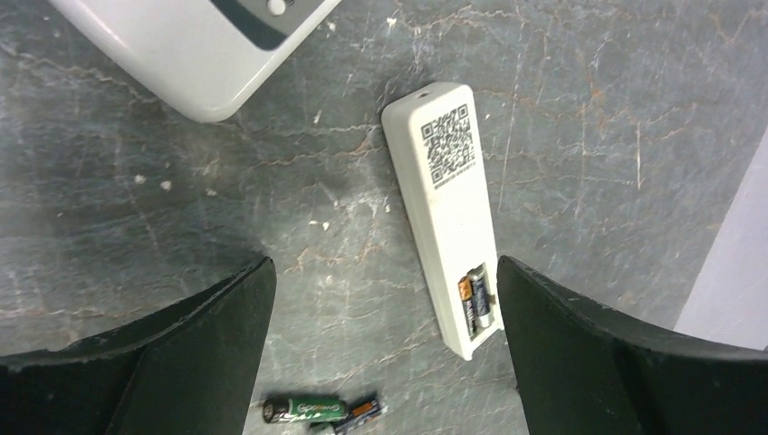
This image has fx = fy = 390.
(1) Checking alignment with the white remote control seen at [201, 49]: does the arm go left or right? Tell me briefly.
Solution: left
